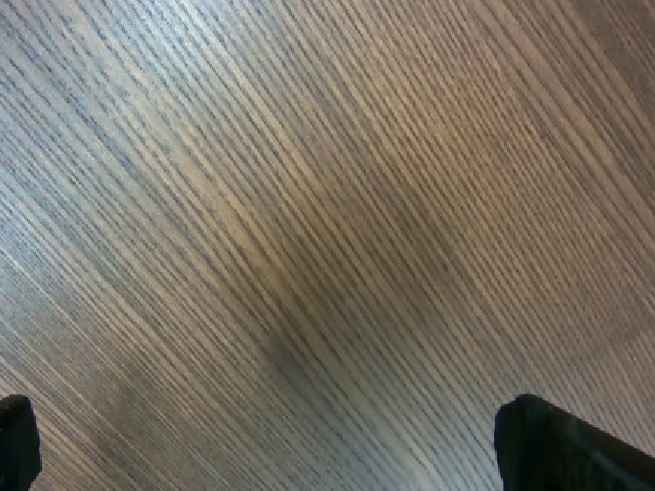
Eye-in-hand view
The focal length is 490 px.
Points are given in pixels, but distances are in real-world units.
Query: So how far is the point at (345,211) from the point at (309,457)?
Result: 84 millimeters
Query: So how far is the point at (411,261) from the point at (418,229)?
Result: 11 millimeters
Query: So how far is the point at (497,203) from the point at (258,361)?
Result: 90 millimeters
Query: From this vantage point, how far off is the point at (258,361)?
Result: 154 millimeters
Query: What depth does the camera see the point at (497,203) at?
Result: 156 millimeters
